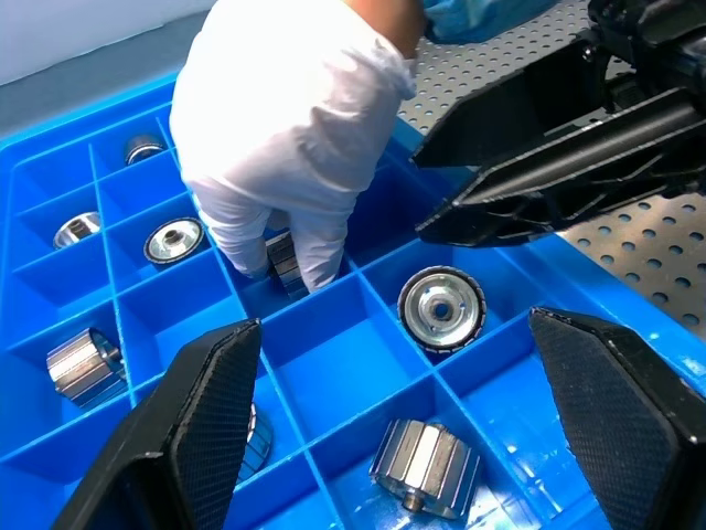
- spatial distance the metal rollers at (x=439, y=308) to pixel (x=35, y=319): 21.2 centimeters
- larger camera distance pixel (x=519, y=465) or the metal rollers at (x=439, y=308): The metal rollers at (x=439, y=308)
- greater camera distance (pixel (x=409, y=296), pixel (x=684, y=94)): Pixel (x=409, y=296)
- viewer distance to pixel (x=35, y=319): 22.9 centimeters
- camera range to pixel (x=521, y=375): 19.0 centimeters
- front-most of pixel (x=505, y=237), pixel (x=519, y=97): Pixel (x=505, y=237)
